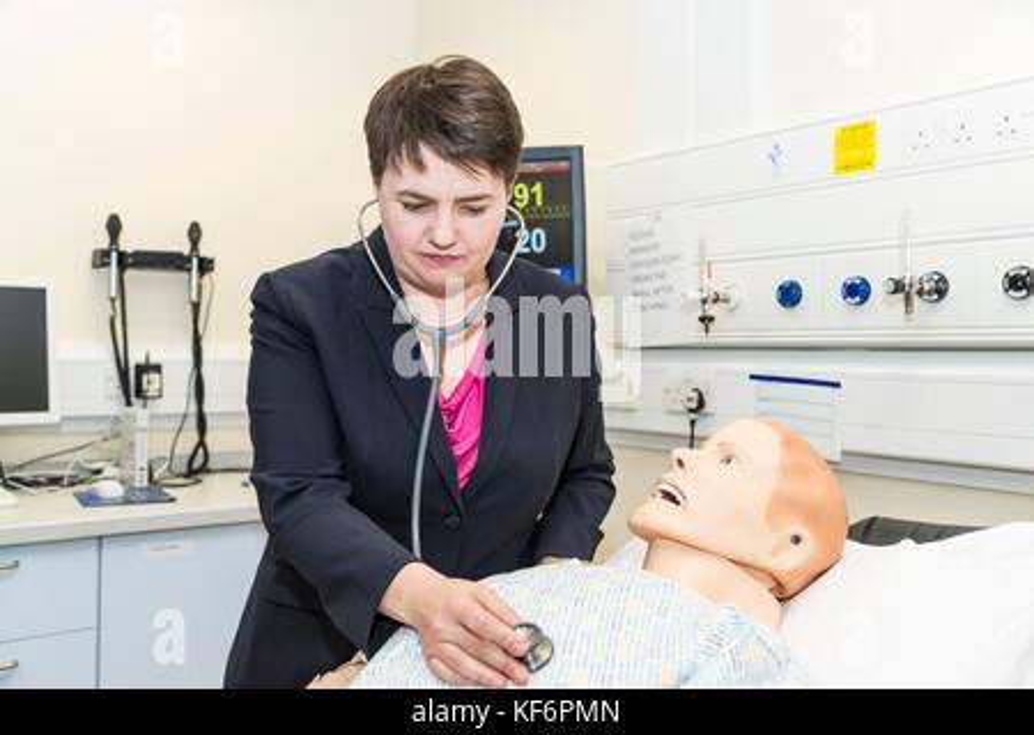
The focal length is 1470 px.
The span of the black blazer along its longest direction is 2 ft.
